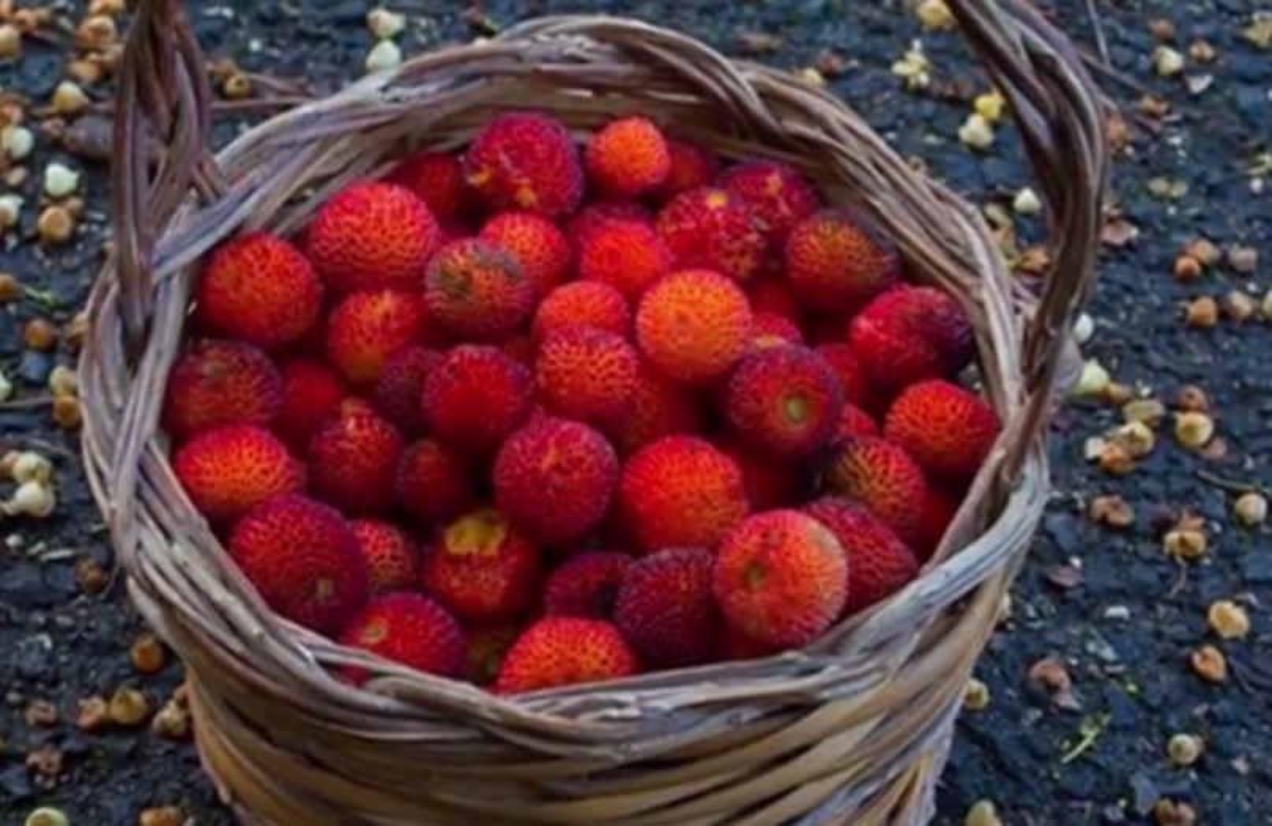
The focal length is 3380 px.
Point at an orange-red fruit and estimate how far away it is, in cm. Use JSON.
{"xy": [565, 654], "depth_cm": 62.6}
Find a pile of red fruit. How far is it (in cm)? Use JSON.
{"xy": [572, 410], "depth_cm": 66.8}
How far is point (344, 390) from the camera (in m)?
0.698
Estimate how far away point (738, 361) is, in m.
0.676
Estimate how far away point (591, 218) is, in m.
0.718
